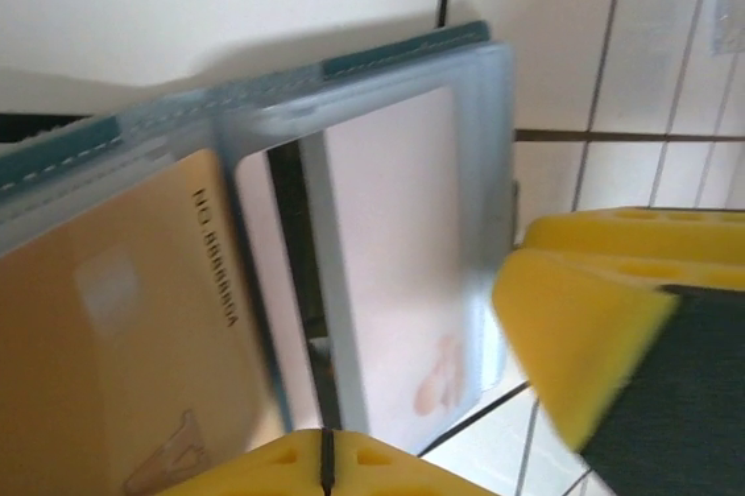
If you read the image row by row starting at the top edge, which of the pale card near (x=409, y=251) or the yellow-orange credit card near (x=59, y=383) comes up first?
The pale card.
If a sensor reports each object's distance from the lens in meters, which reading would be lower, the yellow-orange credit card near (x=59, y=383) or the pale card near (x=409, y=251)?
The yellow-orange credit card.
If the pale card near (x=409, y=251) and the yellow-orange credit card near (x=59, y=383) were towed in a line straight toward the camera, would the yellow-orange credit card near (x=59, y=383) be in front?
Yes.
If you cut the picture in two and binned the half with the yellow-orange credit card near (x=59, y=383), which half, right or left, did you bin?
Left.
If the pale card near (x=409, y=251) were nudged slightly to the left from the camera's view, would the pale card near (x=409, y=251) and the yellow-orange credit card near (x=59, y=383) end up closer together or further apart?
Closer together.
